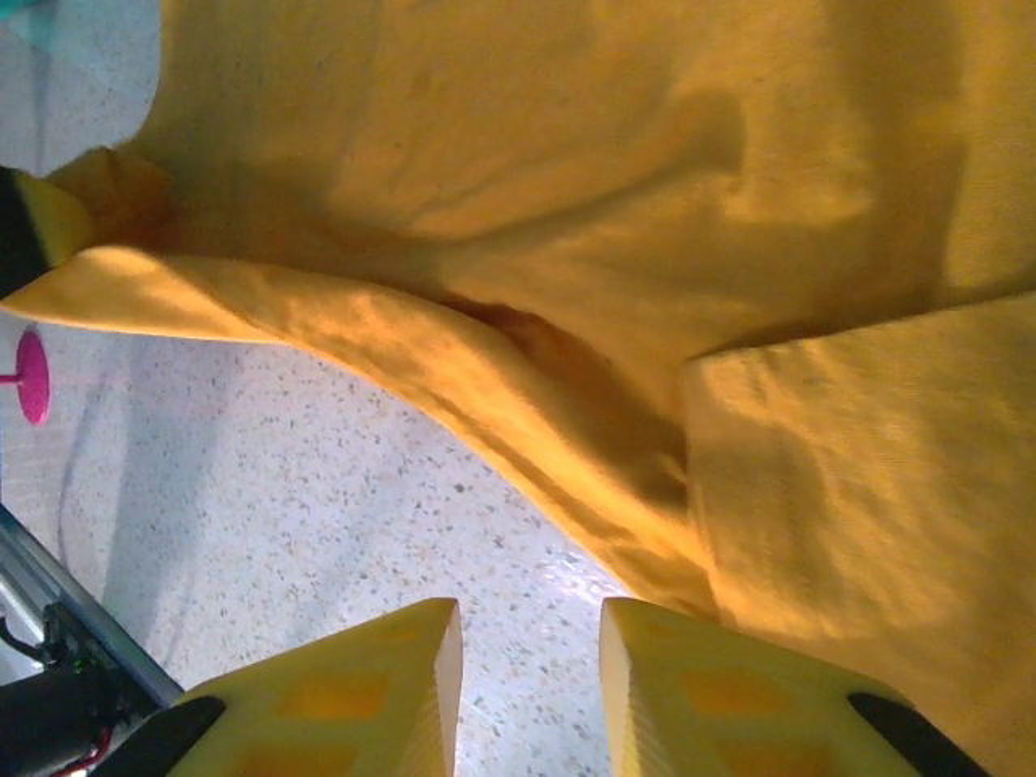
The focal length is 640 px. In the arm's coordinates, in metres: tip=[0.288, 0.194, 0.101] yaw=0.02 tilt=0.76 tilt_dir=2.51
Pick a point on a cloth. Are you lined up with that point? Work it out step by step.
Cloth: at (696, 258)
Spot straight below the gripper: (731, 520)
Gap right in the picture ~ -0.010 m
Gap up in the picture ~ 0.067 m
Picture right, in the arm's axes = (cos(yaw), sin(yaw)) = (cos(0.02), sin(0.02)) = (1.000, 0.020)
Picture up, in the arm's axes = (-sin(yaw), cos(yaw)) = (-0.020, 1.000)
Move = gap right * picture right + gap up * picture up = -0.010 * (1.000, 0.020) + 0.067 * (-0.020, 1.000) = (-0.011, 0.067) m
Target = tip + move = (0.288, 0.194) + (-0.011, 0.067) = (0.277, 0.261) m
Distance to move = sqrt((-0.011)**2 + 0.067**2) = 0.068 m
Lined up (within 0.02 m)? 0.068 >= 0.02, so no
